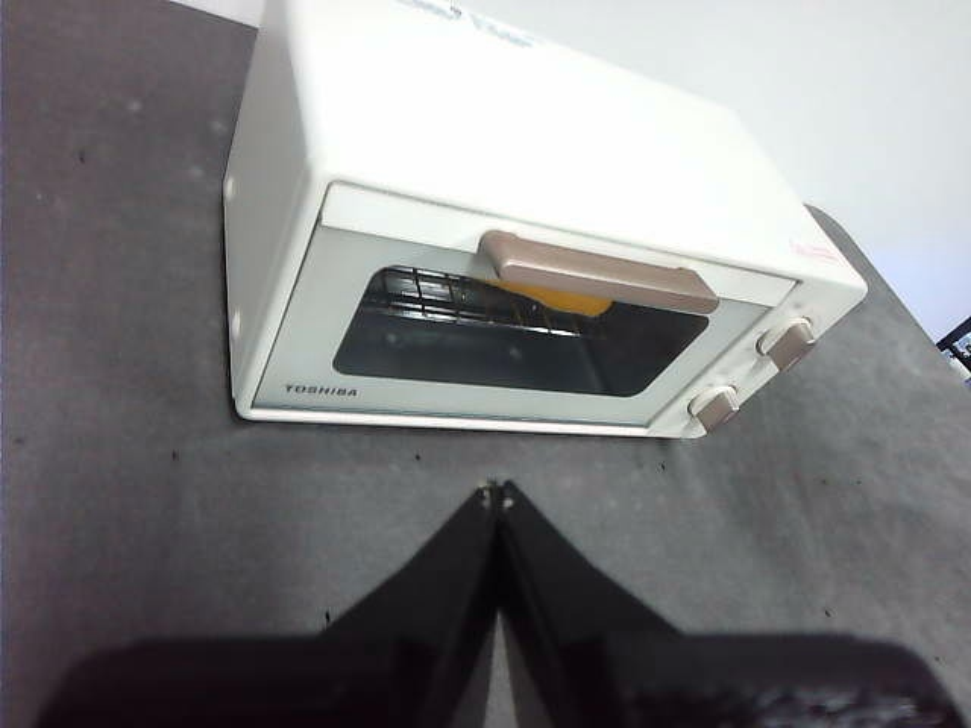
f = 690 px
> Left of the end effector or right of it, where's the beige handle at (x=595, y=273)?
right
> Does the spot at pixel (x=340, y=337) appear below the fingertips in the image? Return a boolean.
false
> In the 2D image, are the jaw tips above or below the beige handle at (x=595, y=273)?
below
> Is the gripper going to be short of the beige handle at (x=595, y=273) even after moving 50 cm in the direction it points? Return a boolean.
false
